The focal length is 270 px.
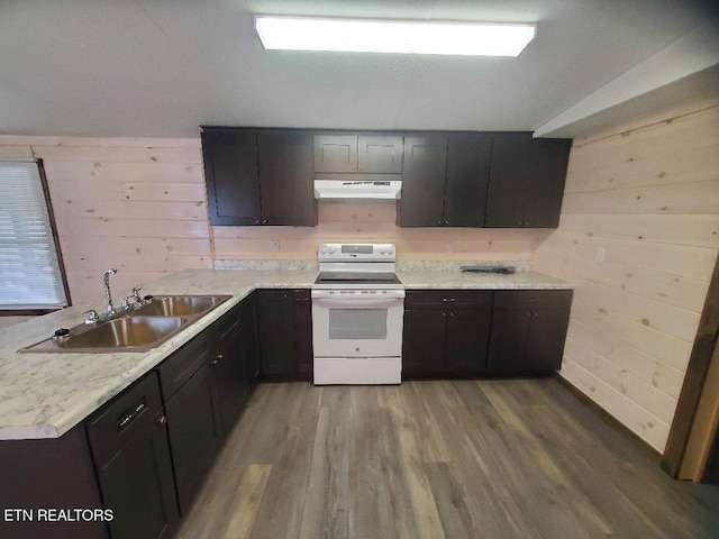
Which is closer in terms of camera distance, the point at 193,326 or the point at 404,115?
the point at 193,326

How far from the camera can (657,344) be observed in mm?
1729

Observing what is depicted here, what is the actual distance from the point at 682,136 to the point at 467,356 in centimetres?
205

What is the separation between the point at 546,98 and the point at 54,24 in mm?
2692

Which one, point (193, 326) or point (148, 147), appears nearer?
point (193, 326)

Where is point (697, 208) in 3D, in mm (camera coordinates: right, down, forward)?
(1940, -352, 1543)

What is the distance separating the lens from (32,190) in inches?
99.3

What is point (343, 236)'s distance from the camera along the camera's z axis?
2.79 meters

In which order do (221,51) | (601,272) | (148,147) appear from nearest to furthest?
1. (221,51)
2. (601,272)
3. (148,147)

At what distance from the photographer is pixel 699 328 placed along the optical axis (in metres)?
1.50

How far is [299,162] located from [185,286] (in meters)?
1.41

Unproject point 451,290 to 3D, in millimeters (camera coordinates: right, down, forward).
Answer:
(812, 184, 2381)

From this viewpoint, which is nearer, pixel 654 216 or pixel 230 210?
pixel 654 216

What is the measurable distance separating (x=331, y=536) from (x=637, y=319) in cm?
233

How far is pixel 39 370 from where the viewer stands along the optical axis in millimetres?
1006

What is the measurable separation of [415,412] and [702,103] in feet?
8.60

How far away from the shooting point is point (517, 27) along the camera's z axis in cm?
118

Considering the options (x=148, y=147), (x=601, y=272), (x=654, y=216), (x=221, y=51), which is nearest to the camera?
(x=221, y=51)

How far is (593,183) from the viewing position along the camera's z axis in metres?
2.20

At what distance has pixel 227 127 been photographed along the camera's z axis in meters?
2.31

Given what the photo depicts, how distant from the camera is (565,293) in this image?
2396 mm

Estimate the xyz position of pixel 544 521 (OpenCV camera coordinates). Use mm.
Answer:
(950, 1296, 1380)

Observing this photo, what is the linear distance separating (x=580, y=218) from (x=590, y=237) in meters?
0.21
